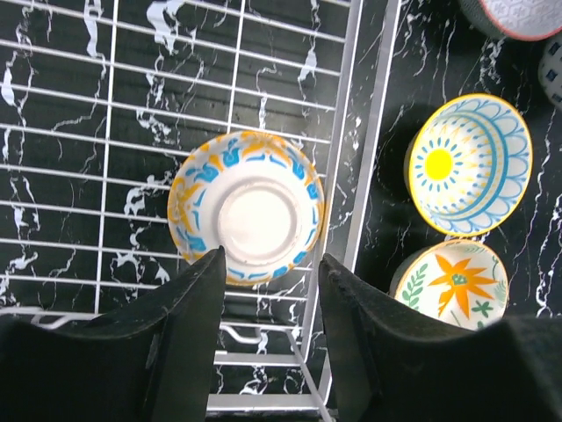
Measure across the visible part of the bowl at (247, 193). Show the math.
True size ≈ 10.7 cm
Opposite edges: (179, 170), (314, 242)
Apparent size = √((314 − 179)² + (242 − 170)²) = 153 px
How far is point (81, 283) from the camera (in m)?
0.298
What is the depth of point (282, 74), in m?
0.302
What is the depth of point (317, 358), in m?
0.359
